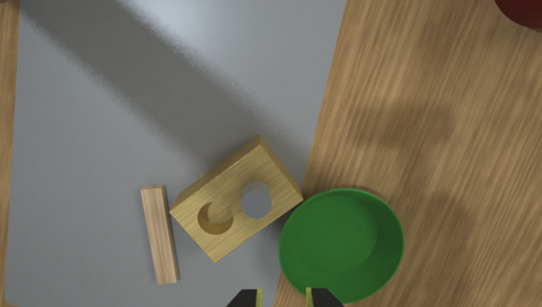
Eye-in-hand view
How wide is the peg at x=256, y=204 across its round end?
0.8 inches.

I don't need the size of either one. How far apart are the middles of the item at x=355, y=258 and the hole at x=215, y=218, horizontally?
3.9 inches.

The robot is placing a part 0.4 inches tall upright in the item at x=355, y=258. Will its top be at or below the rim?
Yes.

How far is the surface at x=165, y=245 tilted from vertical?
90°.

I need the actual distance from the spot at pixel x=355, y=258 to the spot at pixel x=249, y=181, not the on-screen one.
4.9 inches.

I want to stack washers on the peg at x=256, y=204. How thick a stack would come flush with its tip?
0.7 inches.

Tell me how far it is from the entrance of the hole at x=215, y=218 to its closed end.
0.8 inches.

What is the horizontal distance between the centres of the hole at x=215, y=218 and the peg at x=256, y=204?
1.3 inches.

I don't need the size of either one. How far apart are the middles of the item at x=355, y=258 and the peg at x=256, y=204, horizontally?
3.3 inches.

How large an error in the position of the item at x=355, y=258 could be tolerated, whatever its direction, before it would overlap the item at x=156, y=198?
3.4 inches.

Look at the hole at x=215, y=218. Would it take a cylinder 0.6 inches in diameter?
Yes.

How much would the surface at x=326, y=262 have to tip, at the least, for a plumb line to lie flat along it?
90°.

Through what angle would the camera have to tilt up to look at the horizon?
76°.

